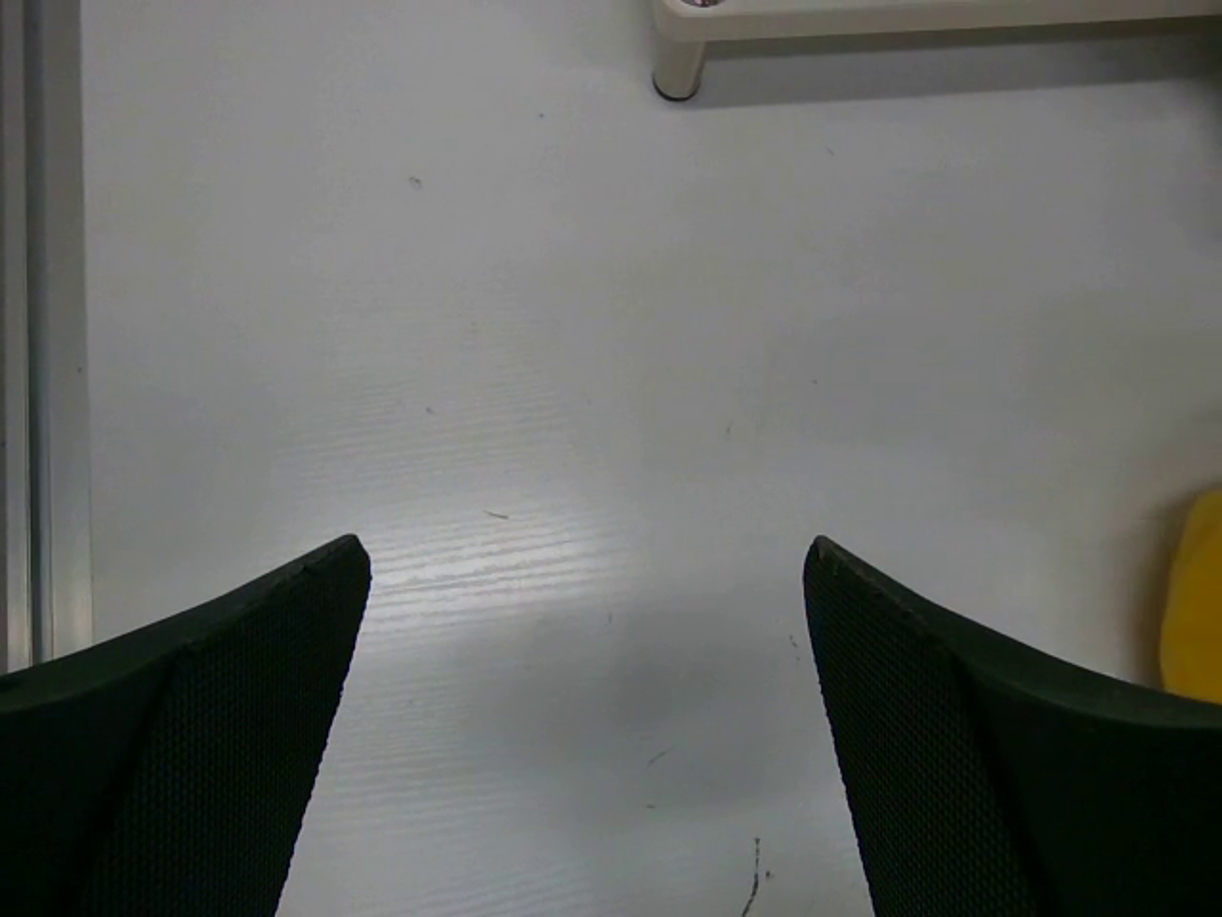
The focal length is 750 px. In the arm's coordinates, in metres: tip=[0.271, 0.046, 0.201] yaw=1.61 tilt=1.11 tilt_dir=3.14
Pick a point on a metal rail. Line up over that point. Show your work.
Metal rail: pixel (48, 325)
Spot straight below the gripper: (562, 599)
Gap right in the picture ~ -0.238 m
Gap up in the picture ~ 0.121 m
Picture right, in the arm's axes = (cos(yaw), sin(yaw)) = (cos(1.61), sin(1.61)) = (-0.039, 0.999)
Picture up, in the arm's axes = (-sin(yaw), cos(yaw)) = (-0.999, -0.039)
Move = gap right * picture right + gap up * picture up = -0.238 * (-0.039, 0.999) + 0.121 * (-0.999, -0.039) = (-0.112, -0.242) m
New position = tip + move = (0.271, 0.046) + (-0.112, -0.242) = (0.159, -0.196) m
Distance to move = sqrt((-0.112)**2 + (-0.242)**2) = 0.267 m
Lined up already (within 0.02 m)? 0.267 >= 0.02, so no
